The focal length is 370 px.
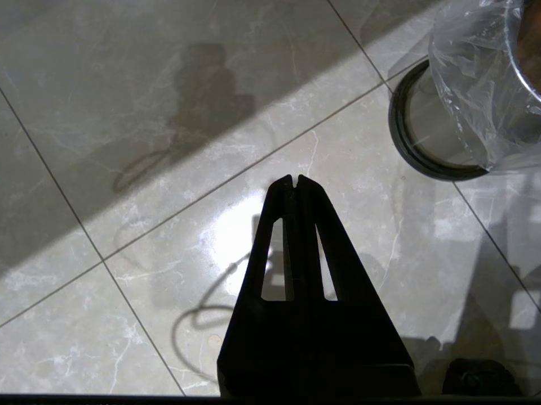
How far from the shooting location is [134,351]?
0.656 m

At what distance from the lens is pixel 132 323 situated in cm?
65.9

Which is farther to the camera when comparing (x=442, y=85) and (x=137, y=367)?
(x=137, y=367)

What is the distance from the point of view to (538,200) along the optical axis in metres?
0.680

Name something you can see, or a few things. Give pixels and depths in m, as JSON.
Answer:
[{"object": "bin", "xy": [540, 102], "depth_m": 0.365}]

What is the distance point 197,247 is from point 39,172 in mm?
331

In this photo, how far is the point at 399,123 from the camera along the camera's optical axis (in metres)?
0.671

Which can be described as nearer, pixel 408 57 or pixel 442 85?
pixel 442 85

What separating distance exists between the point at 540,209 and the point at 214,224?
1.968 ft

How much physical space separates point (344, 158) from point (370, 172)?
5.6cm

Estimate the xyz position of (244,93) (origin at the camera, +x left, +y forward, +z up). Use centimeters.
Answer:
(5.0, 69.9, 20.8)

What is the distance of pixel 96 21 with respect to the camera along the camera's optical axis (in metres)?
0.708

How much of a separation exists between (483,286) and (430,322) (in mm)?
117

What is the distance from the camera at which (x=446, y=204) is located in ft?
2.236

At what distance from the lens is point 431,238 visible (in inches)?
26.61

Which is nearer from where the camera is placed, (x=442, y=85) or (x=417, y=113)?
(x=442, y=85)

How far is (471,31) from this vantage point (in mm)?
405

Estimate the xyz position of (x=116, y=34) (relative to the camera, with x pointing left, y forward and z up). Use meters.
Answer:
(0.297, 0.706, 0.327)
